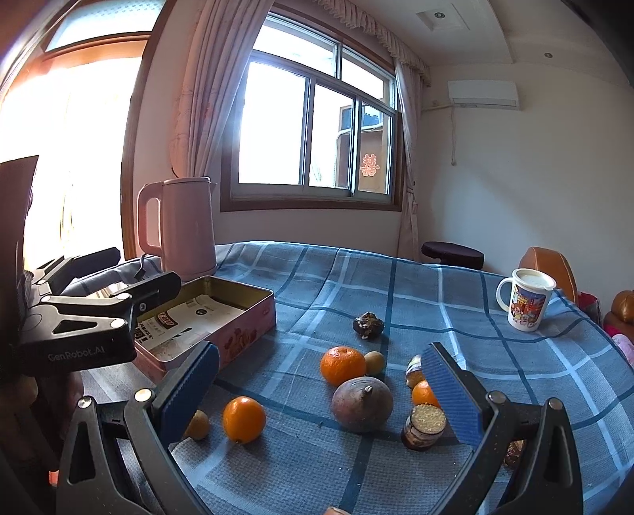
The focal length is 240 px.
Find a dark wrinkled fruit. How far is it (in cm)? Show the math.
Location: (368, 324)
Edge pixels: (359, 335), (377, 317)
Size in pixels = sqrt((377 - 359)**2 + (335 - 317)**2) = 25 px
True size ~ 3.6 cm
Distance from the camera = focal length * true size / size in pixels = 240 * 3.6 / 25 = 34.6 cm
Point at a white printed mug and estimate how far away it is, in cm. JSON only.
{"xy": [526, 302], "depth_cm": 31.0}
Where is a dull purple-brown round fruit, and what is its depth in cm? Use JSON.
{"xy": [362, 403], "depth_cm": 16.3}
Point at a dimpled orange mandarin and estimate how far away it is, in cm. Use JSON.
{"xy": [342, 364], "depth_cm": 22.5}
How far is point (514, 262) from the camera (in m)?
1.815
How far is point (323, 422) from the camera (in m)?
0.186
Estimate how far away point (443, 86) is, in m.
1.851
